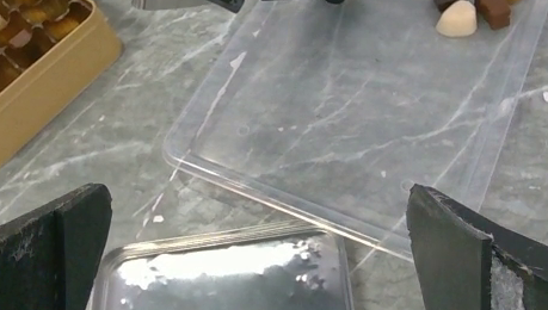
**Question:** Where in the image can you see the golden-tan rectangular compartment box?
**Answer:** (x=25, y=105)

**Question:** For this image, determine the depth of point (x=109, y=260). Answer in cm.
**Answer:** 39.8

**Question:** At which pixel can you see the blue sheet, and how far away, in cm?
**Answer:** Not visible

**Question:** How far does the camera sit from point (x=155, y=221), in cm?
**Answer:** 41.1

